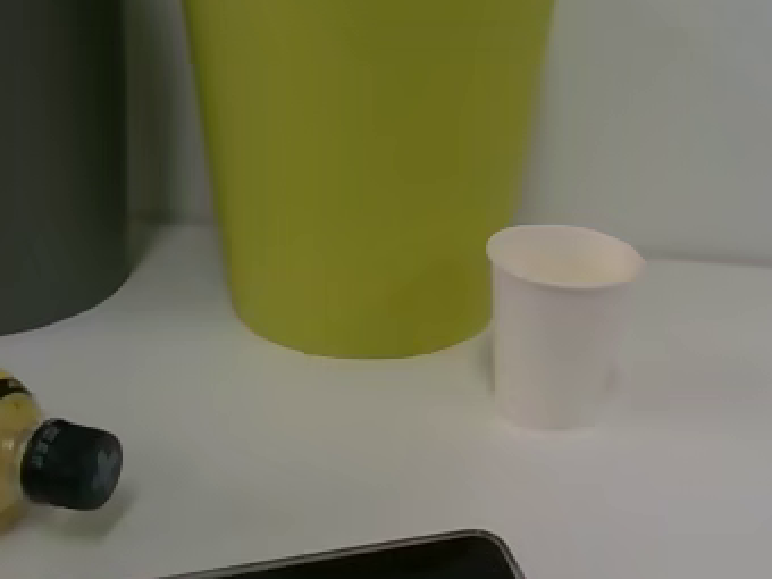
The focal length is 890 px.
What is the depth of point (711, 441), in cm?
43.5
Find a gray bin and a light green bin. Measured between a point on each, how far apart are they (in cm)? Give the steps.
Gray bin: pixel (32, 78), depth ≈ 41.2 cm
Light green bin: pixel (366, 98), depth ≈ 39.8 cm
Offset in the image plane ≈ 15.9 cm
Depth offset = 41.2 - 39.8 = 1.4 cm
Total distance = √(offset in the image plane² + depth offset²) = √(15.9² + 1.4²) = 16.0 cm
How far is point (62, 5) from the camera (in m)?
0.409
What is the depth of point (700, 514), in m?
0.384
